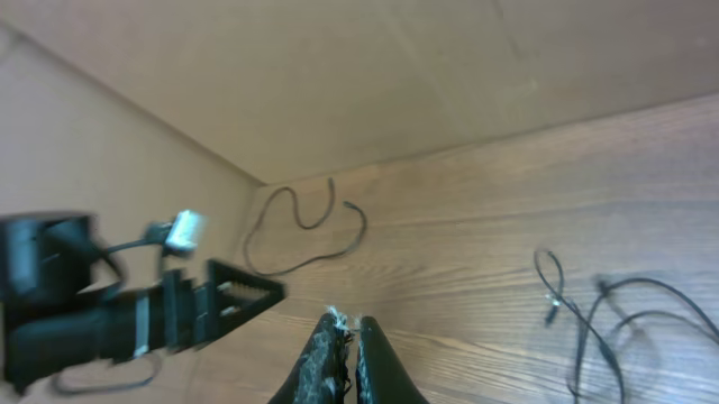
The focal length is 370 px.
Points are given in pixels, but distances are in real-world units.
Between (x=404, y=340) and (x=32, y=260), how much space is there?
0.530 meters

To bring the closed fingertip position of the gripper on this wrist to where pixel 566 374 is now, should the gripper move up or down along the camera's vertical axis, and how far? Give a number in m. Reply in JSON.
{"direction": "down", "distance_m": 0.192}

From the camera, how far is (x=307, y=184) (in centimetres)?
102.2

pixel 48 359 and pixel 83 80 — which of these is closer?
pixel 48 359

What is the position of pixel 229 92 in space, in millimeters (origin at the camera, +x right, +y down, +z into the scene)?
(-264, -224, 757)

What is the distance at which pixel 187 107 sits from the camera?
2.768 feet

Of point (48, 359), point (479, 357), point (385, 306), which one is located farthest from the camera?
point (385, 306)

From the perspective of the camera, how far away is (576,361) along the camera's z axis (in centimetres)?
47.0

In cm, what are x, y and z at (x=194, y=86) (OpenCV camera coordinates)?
(-34.0, -23.8, 76.2)

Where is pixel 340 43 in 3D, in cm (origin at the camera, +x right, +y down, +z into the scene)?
(-2.5, -24.8, 57.3)

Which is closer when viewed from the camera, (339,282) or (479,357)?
(479,357)

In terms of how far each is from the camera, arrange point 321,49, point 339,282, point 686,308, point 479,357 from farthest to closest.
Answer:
point 339,282 > point 321,49 > point 479,357 > point 686,308

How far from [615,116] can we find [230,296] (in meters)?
0.619

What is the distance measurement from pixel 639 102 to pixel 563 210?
19.9 cm

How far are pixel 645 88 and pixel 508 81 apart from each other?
0.189m

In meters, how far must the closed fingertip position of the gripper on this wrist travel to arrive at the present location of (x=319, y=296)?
0.740

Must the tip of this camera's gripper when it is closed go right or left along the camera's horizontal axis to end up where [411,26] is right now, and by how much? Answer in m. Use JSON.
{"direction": "right", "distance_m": 0.078}

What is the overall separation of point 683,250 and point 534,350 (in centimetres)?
22.4

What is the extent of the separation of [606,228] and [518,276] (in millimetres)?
139

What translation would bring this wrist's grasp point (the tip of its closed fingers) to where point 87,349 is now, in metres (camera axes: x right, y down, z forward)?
(-0.212, 0.083, 0.189)

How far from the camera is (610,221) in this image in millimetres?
514

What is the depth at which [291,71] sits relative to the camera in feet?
2.147

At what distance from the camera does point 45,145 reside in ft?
2.612

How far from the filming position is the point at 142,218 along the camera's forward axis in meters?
0.925

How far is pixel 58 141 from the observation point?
2.672 ft

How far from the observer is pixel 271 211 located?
3.552 feet
